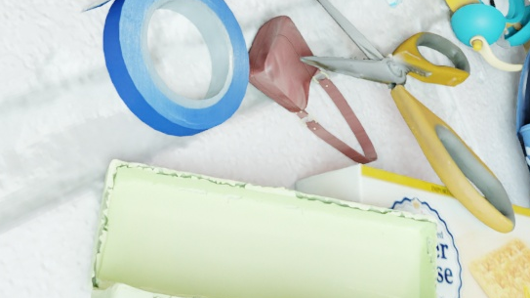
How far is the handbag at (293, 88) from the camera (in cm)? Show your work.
Edges: (268, 20), (366, 163)
Physical size: about 11.2 cm
Size in the image = sqrt((366 - 268)^2 + (163 - 20)^2) = 173 px
Focal length: about 900 px
Depth = focal length * physical size / size in the image = 900 * 11.2 / 173 = 58.3 cm
